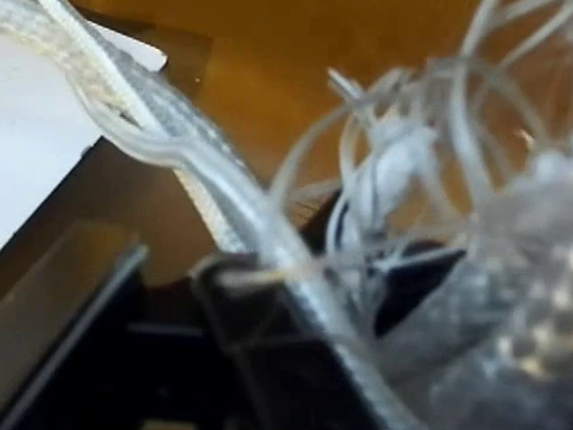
(1) For the point at (x=213, y=34) and the point at (x=103, y=255), how much farther from the camera is the first? Answer in inches. Round it. Return JSON.
Solution: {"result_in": 16}
(2) For the point at (x=298, y=145) and the point at (x=12, y=246), how much farther from the camera is the first? Answer in inches. Round it. Return JSON.
Solution: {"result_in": 4}
(3) For the point at (x=184, y=30) and the point at (x=43, y=190), how much farther from the camera is the first? Answer in inches. Round it. Return JSON.
Solution: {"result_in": 4}
(4) In this picture, how far from the camera is the point at (x=174, y=56)? Answer in inches. Round it. Return JSON.
Solution: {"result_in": 22}
(5) In the actual world, the point at (x=174, y=56) is how far from the point at (x=213, y=34)? Answer in inches. Round it. Return JSON.
Solution: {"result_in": 1}
(6) For the log: distance between the point at (x=298, y=145) and the point at (x=43, y=190)? Answer in inches. Round it. Return JSON.
Solution: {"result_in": 6}
